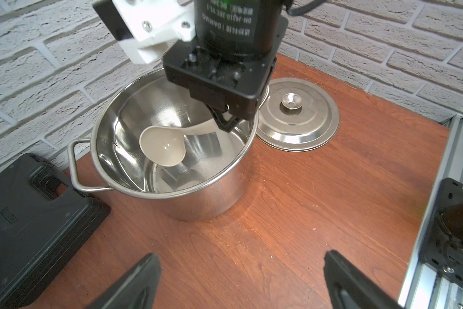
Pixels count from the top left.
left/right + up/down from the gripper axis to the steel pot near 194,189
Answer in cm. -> 6.2 centimetres to the left / 4.5 centimetres down.
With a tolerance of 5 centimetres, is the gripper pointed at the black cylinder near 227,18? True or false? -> False.
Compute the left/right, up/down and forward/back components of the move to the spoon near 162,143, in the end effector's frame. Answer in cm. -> 14.6 centimetres to the left / 2.9 centimetres down / 22.8 centimetres forward.
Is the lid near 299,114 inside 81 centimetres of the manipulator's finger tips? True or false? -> True.
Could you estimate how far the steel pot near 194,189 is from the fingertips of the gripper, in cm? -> 14.2 centimetres.
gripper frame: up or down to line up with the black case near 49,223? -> Down.
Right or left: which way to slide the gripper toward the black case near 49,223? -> Left.
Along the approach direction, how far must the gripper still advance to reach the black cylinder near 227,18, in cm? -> 6.9 centimetres.
